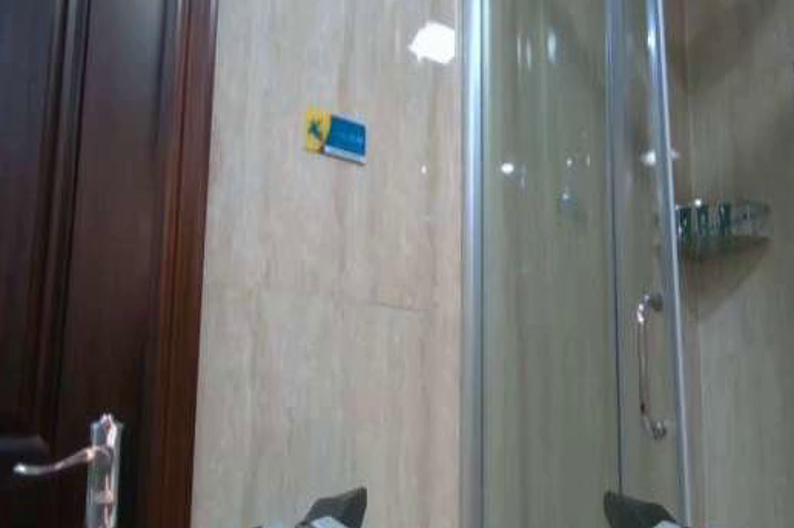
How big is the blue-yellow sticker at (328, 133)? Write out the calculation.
Physical size ≈ 11.2 cm
Edge pixels: (306, 128), (364, 142)
Apparent size = √((364 − 306)² + (142 − 128)²) = 60 px
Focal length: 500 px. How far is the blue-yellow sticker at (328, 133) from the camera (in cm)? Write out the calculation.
Depth = focal length × physical size ÷ apparent size = 500 × 11.2 ÷ 60 = 93.3 cm
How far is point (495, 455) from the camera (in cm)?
100.8
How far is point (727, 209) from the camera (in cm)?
145.8
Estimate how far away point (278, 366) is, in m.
0.870
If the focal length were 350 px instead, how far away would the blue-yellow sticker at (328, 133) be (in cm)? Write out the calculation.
Depth = focal length × physical size ÷ apparent size = 350 × 11.2 ÷ 60 = 65.3 cm
